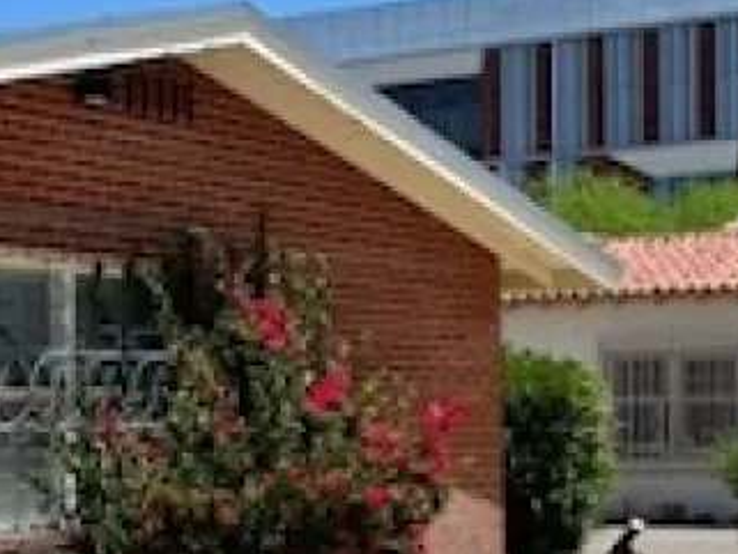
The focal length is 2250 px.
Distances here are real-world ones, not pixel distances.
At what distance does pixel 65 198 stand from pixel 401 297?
3602 mm

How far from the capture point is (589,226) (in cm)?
5424

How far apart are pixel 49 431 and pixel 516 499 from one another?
8672 millimetres

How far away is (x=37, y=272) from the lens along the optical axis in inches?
498

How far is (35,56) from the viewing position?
11.7 metres

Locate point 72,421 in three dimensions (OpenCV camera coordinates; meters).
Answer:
(-1.63, 0.80, 12.57)

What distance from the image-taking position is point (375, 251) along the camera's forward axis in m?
15.5

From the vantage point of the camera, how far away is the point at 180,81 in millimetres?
13705

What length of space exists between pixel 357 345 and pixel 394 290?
0.86 metres

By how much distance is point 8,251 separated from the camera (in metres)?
12.4

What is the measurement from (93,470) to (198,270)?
4.73 ft

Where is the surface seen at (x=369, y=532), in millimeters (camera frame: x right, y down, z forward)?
(1, 1484, 13059)

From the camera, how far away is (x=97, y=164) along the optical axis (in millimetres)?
13021

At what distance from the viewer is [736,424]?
29.3 metres

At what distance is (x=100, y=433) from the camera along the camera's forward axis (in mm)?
12622

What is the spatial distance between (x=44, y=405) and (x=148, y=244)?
133 cm

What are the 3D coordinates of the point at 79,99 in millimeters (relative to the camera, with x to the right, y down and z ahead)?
(-1631, -997, 12942)

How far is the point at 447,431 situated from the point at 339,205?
1.95 metres
